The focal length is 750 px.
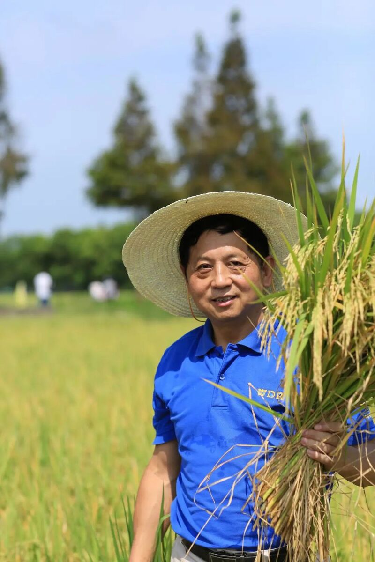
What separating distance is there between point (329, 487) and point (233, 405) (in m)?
0.28

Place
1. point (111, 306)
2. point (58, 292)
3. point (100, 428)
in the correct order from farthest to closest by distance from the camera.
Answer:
point (58, 292) → point (111, 306) → point (100, 428)

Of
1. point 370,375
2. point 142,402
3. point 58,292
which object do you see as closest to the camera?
point 370,375

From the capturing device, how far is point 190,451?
5.84 ft

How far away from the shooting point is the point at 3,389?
6820mm

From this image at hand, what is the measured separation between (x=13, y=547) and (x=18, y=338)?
10.0 meters

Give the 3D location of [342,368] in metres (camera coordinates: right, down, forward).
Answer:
(0.30, 0.17, 1.44)

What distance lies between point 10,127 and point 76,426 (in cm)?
2585

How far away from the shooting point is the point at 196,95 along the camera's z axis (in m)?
29.3

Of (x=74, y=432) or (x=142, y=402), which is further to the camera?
(x=142, y=402)

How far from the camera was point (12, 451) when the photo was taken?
4453mm

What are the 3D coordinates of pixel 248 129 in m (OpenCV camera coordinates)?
(2.34, -5.86, 28.73)

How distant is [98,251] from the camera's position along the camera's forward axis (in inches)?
1658

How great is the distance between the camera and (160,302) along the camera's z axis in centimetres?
225

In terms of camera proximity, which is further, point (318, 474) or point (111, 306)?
point (111, 306)

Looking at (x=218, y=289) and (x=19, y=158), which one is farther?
(x=19, y=158)

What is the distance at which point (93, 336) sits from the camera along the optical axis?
13266 mm

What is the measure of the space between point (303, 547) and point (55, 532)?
174 centimetres

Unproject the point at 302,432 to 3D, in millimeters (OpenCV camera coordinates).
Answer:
(230, 304, 1497)

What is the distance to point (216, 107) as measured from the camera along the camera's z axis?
28547 millimetres

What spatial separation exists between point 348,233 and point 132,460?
2.88 metres

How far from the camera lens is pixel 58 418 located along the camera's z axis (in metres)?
5.55

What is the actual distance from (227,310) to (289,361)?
482mm
